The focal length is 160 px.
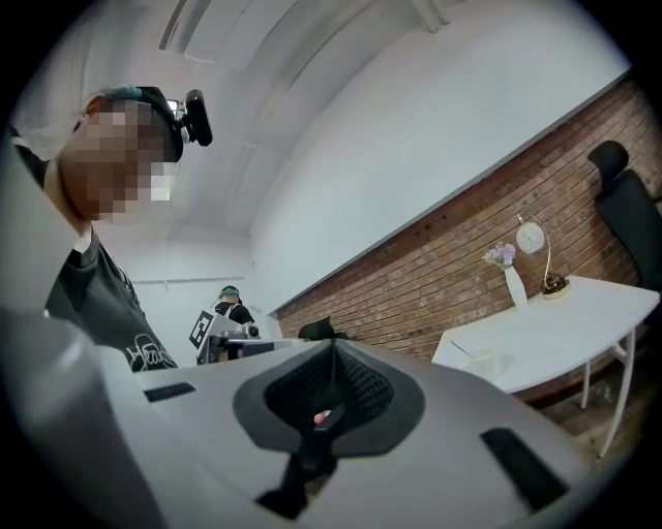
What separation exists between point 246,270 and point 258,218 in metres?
0.941

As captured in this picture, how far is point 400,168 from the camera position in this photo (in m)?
0.849

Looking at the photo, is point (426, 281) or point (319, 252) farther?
point (319, 252)

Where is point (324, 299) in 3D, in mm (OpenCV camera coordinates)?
(-84, 368, 1587)

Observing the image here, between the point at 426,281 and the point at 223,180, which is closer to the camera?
the point at 426,281

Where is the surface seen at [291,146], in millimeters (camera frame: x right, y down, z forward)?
(-534, -1524, 1713)

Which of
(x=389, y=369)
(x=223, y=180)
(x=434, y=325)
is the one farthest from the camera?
(x=223, y=180)

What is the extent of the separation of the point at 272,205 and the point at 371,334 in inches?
82.59

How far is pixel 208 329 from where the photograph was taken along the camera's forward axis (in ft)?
0.555

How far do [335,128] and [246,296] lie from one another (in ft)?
8.541

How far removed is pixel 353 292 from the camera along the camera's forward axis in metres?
1.322

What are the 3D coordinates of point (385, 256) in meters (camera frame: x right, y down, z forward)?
(0.385, -0.050, 1.105)

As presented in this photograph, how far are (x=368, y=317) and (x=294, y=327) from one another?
1.252m

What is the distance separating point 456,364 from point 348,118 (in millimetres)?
1883

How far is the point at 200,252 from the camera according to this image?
2184 millimetres

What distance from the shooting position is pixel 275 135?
153.3cm

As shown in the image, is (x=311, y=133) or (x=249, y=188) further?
(x=249, y=188)

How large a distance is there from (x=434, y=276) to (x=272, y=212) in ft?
6.978

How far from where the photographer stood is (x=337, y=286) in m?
1.453

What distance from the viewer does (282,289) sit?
1923mm

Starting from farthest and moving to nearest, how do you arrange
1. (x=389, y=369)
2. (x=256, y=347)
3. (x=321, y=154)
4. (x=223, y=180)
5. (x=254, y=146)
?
(x=223, y=180) → (x=254, y=146) → (x=321, y=154) → (x=256, y=347) → (x=389, y=369)

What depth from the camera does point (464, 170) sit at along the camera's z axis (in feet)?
1.947

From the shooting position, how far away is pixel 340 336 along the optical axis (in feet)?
3.517
